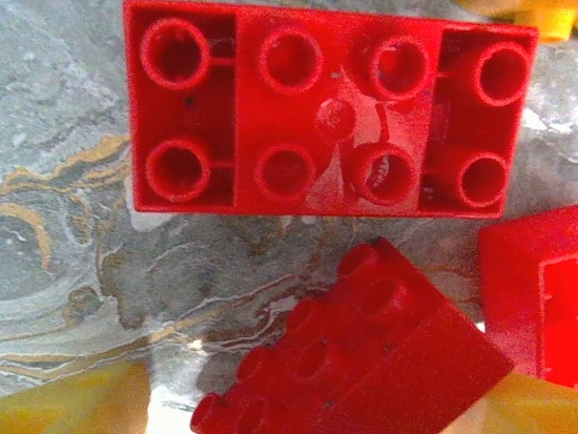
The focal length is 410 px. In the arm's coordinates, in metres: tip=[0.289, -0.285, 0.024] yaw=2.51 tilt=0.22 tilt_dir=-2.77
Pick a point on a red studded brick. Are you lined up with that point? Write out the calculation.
Red studded brick: at (352, 387)
Going straight down, the gripper lands at: (289, 383)
Offset right in the picture: about 0.006 m
Offset up in the picture: about 0.019 m
Picture right, in the arm's axes = (cos(yaw), sin(yaw)) = (cos(2.51), sin(2.51)) = (-0.807, 0.590)
Picture up, in the arm's axes = (-sin(yaw), cos(yaw)) = (-0.590, -0.807)
Move = offset right * picture right + offset up * picture up = 0.006 * (-0.807, 0.590) + 0.019 * (-0.590, -0.807) = (-0.016, -0.012) m
Target = tip + move = (0.289, -0.285) + (-0.016, -0.012) = (0.273, -0.297) m
Length of the move = sqrt((-0.016)^2 + (-0.012)^2) = 0.02000 m
Lined up (within 0.02 m)? 0.02000 >= 0.02, so no
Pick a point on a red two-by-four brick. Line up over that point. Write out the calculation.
Red two-by-four brick: at (326, 106)
Going straight down, the gripper lands at: (289, 383)
Offset right in the picture: about 0.004 m
Offset up in the picture: about 0.060 m
Picture right, in the arm's axes = (cos(yaw), sin(yaw)) = (cos(2.51), sin(2.51)) = (-0.807, 0.590)
Picture up, in the arm's axes = (-sin(yaw), cos(yaw)) = (-0.590, -0.807)
Move = offset right * picture right + offset up * picture up = 0.004 * (-0.807, 0.590) + 0.060 * (-0.590, -0.807) = (-0.039, -0.046) m
Target = tip + move = (0.289, -0.285) + (-0.039, -0.046) = (0.250, -0.331) m
Length of the move = sqrt((-0.039)^2 + (-0.046)^2) = 0.060 m
Already lined up (within 0.02 m)? 0.060 >= 0.02, so no
